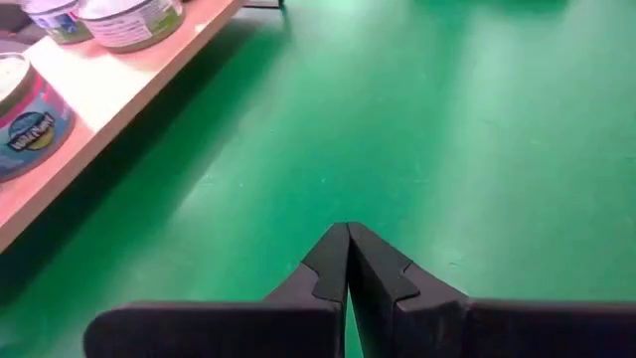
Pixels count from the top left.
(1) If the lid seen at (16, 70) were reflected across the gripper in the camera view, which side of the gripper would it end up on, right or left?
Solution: Right
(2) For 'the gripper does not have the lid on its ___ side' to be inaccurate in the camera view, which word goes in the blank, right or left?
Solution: Left
